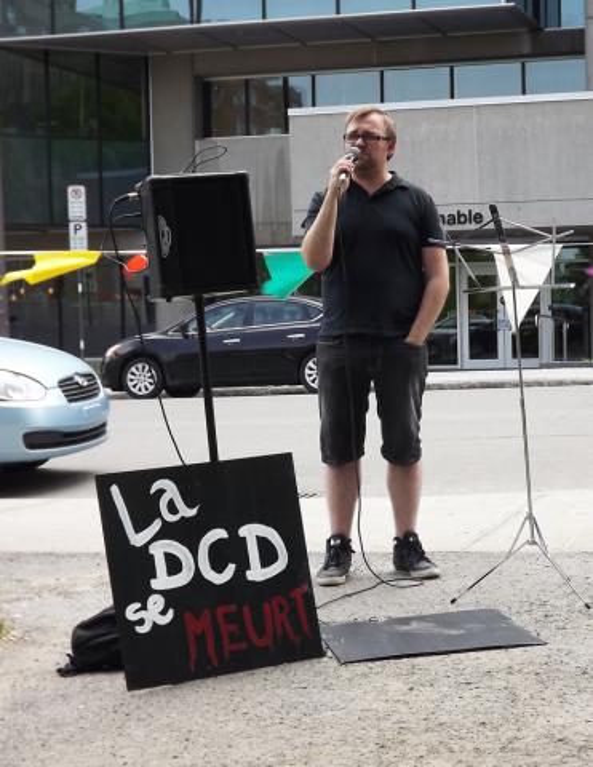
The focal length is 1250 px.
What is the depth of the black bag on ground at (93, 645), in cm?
447.3
